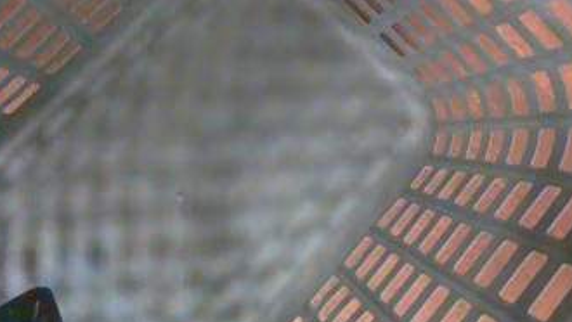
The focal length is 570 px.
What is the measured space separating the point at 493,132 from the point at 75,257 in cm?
28.8

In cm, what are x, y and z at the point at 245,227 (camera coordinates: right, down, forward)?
(-2.8, 4.7, 41.3)

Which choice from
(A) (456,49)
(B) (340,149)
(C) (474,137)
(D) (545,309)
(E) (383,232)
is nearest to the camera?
(D) (545,309)

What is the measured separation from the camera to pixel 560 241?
237mm

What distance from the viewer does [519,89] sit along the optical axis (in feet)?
1.010

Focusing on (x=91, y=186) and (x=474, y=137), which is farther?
(x=91, y=186)

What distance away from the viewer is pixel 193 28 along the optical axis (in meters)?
0.404

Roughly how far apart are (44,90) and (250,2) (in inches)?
5.92

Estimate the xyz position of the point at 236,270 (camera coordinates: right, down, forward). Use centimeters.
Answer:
(-3.4, 7.7, 41.3)

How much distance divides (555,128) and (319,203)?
18.5 centimetres

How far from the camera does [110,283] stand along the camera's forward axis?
405 millimetres

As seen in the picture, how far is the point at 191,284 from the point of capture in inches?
16.15

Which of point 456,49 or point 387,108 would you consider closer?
point 456,49

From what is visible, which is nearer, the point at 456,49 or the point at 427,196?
the point at 456,49

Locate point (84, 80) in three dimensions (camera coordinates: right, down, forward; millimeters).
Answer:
(-136, -56, 395)

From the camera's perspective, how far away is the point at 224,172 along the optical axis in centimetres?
41.0

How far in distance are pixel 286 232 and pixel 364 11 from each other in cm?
16.9

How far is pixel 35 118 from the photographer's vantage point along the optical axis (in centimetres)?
39.0

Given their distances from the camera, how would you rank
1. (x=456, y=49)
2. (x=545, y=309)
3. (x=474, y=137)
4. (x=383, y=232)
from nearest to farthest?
(x=545, y=309) → (x=456, y=49) → (x=474, y=137) → (x=383, y=232)

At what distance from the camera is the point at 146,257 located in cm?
40.7

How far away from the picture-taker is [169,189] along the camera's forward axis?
406 mm

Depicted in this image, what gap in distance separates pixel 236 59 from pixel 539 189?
0.228 m

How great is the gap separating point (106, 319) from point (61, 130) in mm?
132
